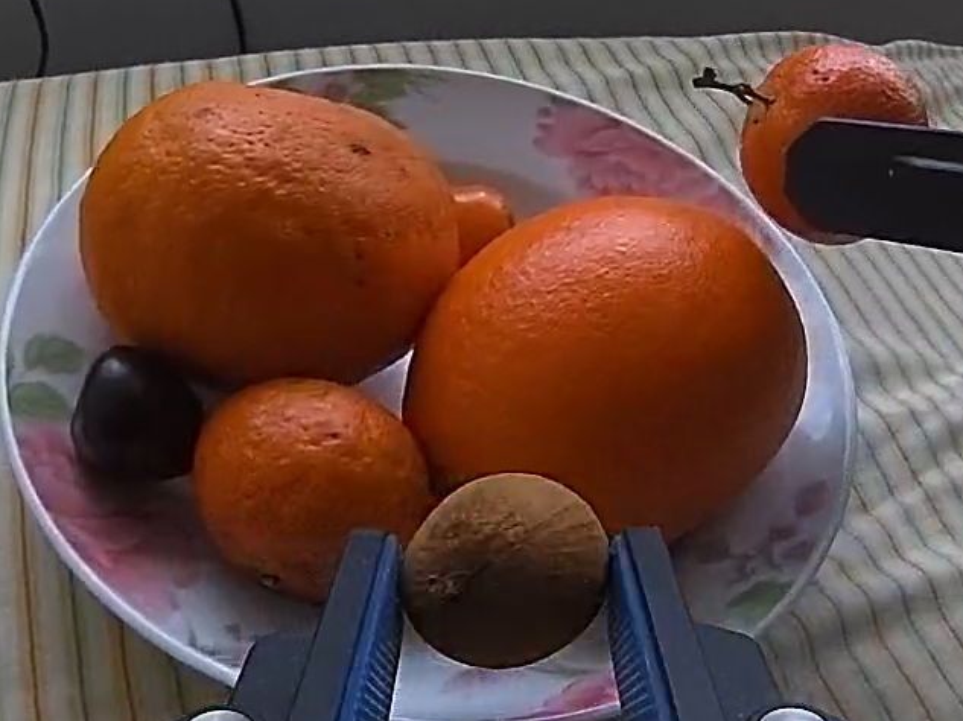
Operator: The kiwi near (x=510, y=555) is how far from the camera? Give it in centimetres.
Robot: Around 11.1 centimetres.
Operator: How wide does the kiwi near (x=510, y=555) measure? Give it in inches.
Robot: The kiwi near (x=510, y=555): about 1.0 inches.
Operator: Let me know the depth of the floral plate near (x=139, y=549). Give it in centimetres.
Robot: Somewhere near 14.6 centimetres.
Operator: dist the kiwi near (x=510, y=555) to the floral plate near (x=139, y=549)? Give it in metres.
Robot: roughly 0.073 metres
